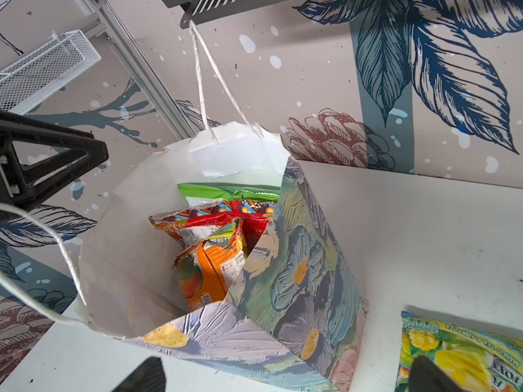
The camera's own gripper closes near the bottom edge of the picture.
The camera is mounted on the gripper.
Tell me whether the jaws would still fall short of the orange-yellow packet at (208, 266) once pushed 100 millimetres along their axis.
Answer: yes
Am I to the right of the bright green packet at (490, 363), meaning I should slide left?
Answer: no
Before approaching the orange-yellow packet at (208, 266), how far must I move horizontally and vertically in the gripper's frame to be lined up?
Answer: You'd move 84 millimetres to the left and 88 millimetres down.
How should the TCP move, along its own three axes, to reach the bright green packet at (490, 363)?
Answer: Measured from the fingertips in the end effector's frame, the bright green packet at (490, 363) lies 208 millimetres to the right, 166 millimetres down and 127 millimetres forward.
